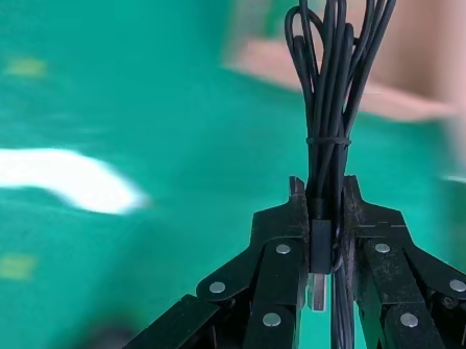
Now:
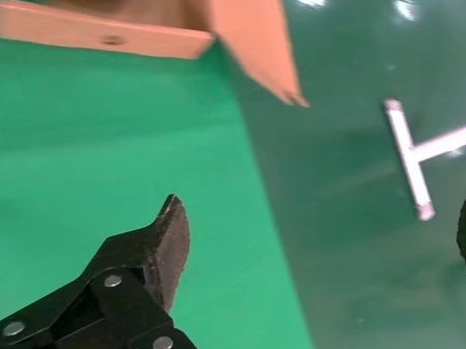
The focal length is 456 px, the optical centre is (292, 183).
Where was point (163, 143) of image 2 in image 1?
hidden
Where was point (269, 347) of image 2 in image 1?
out of view
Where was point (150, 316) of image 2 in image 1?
on the gripper
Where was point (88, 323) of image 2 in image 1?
on the gripper
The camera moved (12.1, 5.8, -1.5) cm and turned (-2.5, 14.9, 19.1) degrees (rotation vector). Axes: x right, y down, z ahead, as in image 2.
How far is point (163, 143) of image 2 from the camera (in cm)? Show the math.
Match in image 1: hidden, so can't triangulate
Estimated depth: about 40.0 cm
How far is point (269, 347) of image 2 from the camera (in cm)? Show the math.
Match in image 1: out of view, so can't triangulate
Estimated depth: about 41.5 cm
